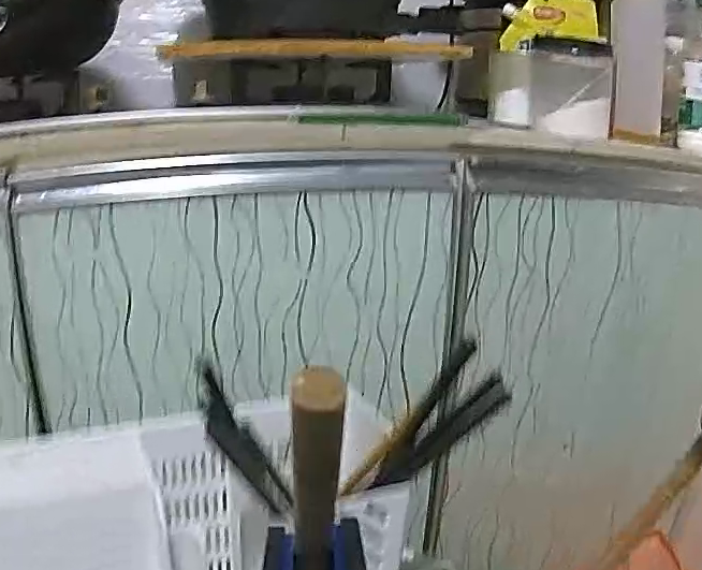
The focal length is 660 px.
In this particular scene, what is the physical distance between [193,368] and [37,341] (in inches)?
6.60

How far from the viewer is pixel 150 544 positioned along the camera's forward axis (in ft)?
0.976

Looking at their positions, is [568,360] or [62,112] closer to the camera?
[568,360]

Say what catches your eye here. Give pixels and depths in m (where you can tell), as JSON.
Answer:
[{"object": "white utensil holder", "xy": [66, 538], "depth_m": 0.285}, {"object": "brown wooden chopstick", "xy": [312, 452]}]

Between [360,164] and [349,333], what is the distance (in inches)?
6.99

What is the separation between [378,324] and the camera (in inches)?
27.59

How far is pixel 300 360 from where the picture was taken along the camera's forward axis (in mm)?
693

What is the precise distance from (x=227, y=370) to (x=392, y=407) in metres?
0.191

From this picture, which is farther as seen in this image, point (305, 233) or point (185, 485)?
point (305, 233)

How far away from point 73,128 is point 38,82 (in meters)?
0.314

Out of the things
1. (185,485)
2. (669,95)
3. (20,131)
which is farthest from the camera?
(669,95)

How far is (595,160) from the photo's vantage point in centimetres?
69.1

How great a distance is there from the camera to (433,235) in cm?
68.4

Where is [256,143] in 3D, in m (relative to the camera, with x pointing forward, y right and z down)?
(0.619, -0.089, -0.137)

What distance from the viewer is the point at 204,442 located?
1.213 ft

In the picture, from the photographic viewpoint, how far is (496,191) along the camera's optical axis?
67.2 centimetres

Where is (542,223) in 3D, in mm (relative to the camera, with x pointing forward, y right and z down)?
(694, 207, -70)

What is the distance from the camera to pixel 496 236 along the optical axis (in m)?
0.686
